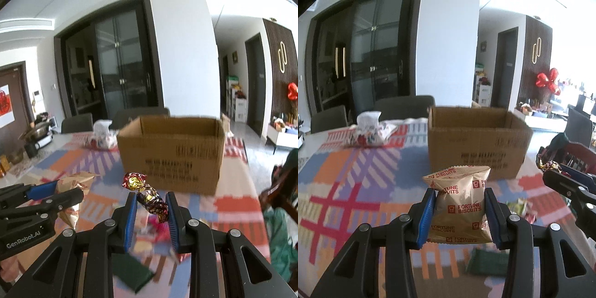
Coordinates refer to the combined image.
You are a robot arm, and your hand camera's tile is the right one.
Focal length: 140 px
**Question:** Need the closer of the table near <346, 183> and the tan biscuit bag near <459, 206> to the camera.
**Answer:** tan biscuit bag

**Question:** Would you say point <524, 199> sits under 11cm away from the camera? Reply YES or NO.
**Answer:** NO

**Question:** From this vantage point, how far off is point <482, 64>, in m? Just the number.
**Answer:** 3.552

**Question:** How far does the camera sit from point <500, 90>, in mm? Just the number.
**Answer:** 3072

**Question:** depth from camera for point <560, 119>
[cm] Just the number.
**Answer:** 210.4

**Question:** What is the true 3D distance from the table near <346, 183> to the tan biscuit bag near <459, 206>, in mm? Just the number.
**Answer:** 376

